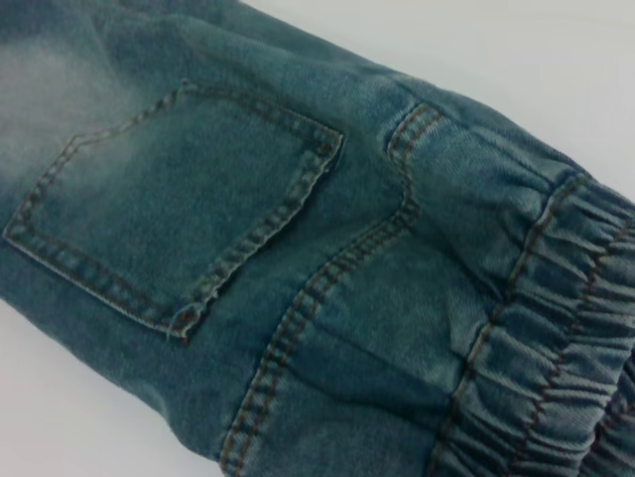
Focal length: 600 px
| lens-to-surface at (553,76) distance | 29.2 cm |
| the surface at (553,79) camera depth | 29.1 cm |
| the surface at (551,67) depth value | 29.5 cm |
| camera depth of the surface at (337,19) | 32.5 cm |
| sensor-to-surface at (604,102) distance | 28.1 cm |
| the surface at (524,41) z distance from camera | 30.3 cm |
